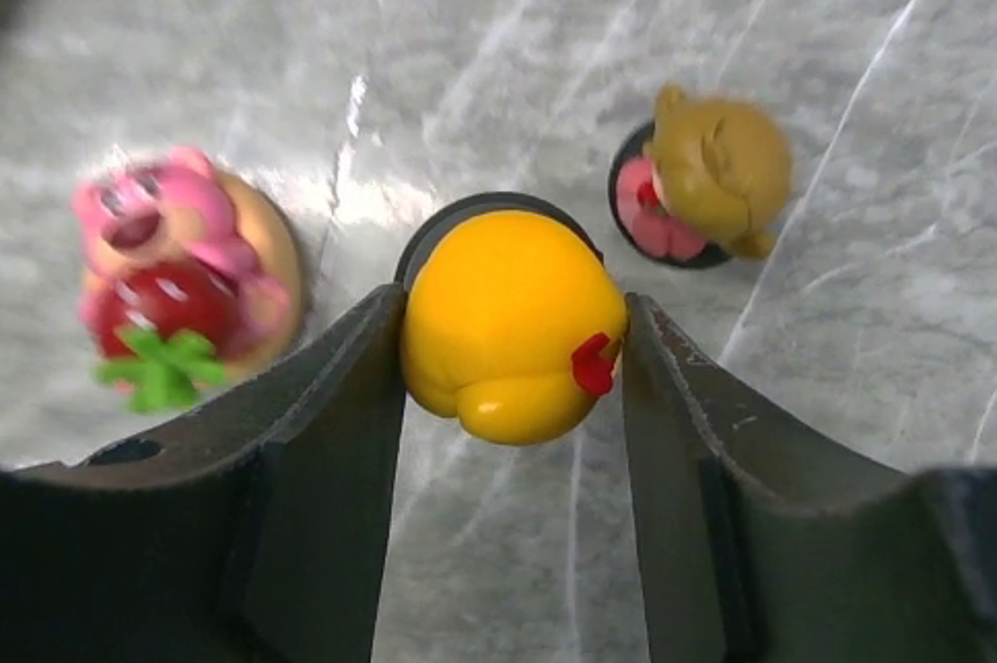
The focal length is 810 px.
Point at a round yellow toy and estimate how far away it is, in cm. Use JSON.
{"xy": [516, 326], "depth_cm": 12.1}
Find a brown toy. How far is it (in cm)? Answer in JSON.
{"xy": [703, 176], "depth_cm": 18.3}
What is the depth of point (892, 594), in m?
0.042
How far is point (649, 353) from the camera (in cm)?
11.2
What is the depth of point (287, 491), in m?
0.078
